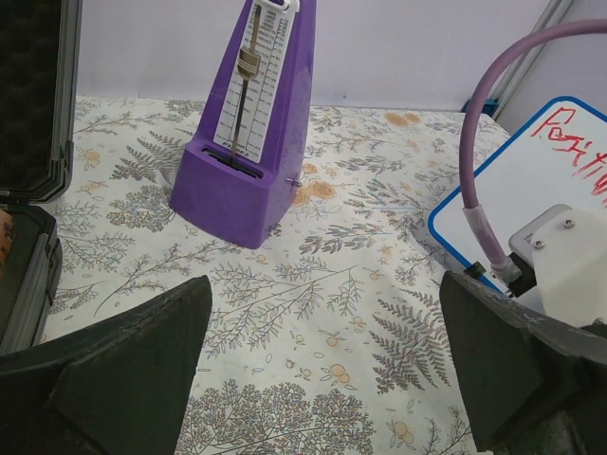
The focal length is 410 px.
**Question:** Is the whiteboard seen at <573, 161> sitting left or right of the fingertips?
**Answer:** Confirmed: right.

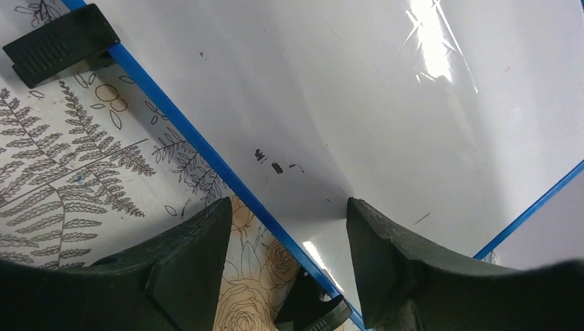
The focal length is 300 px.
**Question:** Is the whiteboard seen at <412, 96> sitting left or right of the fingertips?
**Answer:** Confirmed: right.

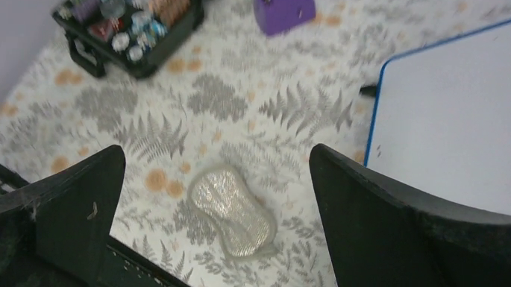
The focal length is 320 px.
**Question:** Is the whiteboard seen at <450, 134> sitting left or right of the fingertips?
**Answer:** Confirmed: right.

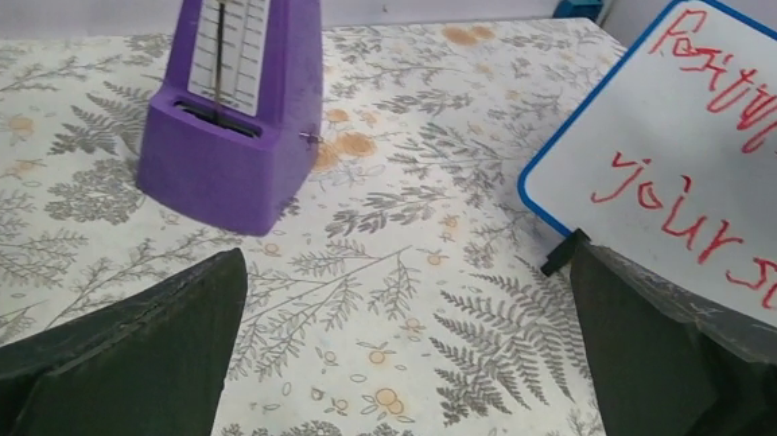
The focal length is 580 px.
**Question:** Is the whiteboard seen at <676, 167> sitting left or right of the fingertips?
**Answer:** Confirmed: right.

